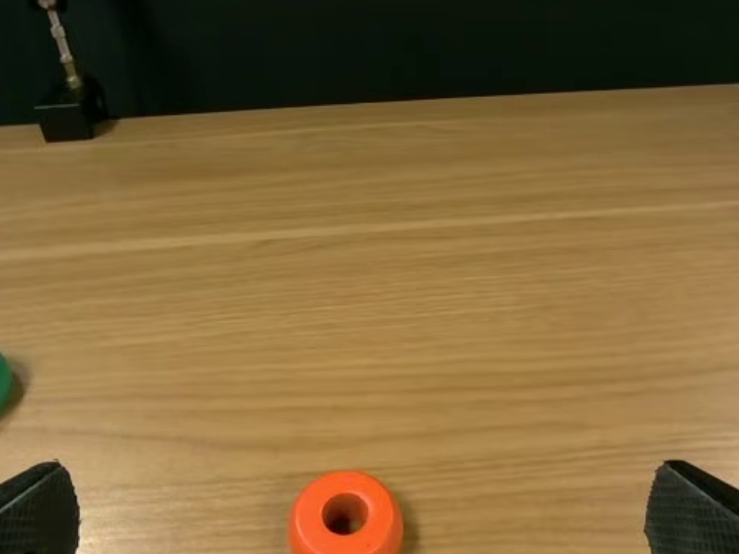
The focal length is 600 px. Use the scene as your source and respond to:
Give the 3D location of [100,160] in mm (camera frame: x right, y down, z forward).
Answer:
(-235, -102, 514)

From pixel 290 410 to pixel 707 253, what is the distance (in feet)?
0.925

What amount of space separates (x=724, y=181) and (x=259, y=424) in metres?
0.393

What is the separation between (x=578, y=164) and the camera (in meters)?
0.483

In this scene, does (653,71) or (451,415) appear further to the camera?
(653,71)

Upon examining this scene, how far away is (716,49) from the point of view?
656 millimetres

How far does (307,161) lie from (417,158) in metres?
0.092

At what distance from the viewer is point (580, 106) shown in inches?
22.70

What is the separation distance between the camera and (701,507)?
80mm

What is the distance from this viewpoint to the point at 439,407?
0.288 m

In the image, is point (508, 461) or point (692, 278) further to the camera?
point (692, 278)

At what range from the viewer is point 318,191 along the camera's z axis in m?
0.460

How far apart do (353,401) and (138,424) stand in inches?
4.11

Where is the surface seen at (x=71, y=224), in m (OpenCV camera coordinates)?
(-0.220, -0.038, 0.432)

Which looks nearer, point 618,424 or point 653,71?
point 618,424

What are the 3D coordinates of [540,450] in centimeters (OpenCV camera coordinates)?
(7.6, 7.8, 26.8)

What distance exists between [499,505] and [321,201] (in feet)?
0.874

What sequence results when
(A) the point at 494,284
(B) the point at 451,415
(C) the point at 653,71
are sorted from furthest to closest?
(C) the point at 653,71
(A) the point at 494,284
(B) the point at 451,415

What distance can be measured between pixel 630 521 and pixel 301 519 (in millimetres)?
132

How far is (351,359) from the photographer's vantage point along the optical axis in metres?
0.316

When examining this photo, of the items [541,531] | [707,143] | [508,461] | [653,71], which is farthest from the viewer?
[653,71]

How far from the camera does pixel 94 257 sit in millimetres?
398

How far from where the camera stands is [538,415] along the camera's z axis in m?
0.284
